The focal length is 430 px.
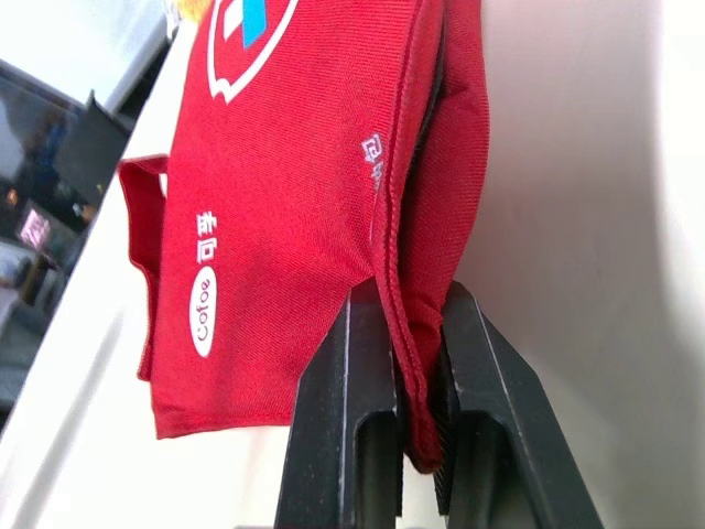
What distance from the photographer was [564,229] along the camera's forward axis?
0.108 meters

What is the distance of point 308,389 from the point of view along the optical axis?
0.201ft

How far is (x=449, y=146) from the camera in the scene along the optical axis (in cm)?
8.2

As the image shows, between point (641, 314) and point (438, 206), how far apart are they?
0.169ft

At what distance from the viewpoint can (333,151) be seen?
0.113 m

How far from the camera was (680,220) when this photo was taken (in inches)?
3.61

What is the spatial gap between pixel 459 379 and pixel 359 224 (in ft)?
0.167

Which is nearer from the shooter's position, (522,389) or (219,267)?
(522,389)

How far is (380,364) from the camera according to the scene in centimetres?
6.2

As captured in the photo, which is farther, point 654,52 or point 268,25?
point 268,25

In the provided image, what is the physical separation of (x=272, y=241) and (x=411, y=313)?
74 millimetres

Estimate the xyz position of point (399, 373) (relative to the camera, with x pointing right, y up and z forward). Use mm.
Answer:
(7, -16, 64)

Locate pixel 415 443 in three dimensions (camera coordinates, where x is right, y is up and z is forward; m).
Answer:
(0.009, -0.026, 0.063)

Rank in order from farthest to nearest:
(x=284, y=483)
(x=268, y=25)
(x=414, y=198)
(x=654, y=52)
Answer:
(x=268, y=25) > (x=654, y=52) > (x=414, y=198) > (x=284, y=483)

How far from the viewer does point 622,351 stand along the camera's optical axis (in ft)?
0.293

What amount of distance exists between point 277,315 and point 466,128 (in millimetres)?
75

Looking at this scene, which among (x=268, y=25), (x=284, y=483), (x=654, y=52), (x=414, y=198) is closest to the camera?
(x=284, y=483)

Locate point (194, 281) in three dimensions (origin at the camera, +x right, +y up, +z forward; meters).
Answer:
(-0.065, -0.006, 0.176)

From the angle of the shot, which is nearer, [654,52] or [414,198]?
[414,198]

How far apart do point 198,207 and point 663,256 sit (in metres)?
0.162

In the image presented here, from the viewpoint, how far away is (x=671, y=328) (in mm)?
85

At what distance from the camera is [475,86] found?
8.5 centimetres
